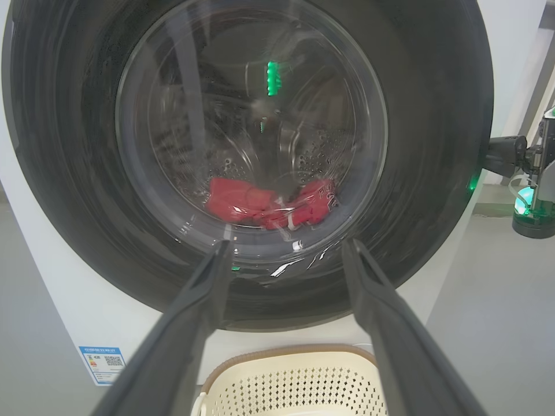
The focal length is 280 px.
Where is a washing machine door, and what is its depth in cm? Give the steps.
Position in the image: (425, 173)
Endpoints: (20, 165), (477, 165)
Span in the image = 477 − 20 = 457 px
True span ≈ 47.6 cm
Distance from the camera = focal length × true span / span in the image = 280 × 47.6 / 457 = 29.2 cm
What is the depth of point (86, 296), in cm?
40.5
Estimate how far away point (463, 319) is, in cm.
75.6
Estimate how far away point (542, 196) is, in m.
0.24
